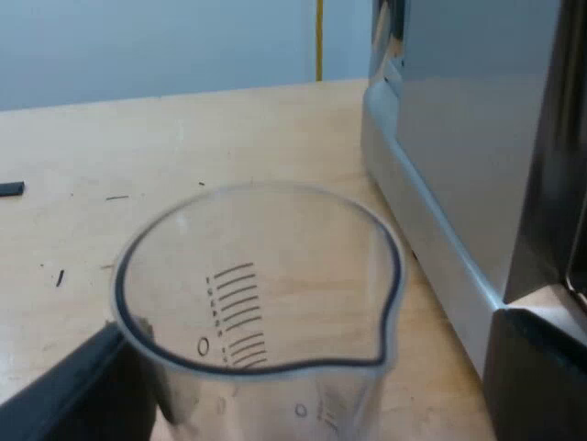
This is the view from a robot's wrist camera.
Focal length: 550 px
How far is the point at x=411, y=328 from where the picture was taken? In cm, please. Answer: 23.8 cm.
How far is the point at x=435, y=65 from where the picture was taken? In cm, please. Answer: 21.1 cm.
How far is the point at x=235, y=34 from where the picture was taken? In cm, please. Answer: 81.8 cm.
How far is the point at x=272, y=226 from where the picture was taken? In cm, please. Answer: 13.0 cm.
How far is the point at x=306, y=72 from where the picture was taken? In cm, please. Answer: 86.9 cm.
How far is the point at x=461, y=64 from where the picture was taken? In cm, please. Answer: 18.8 cm.
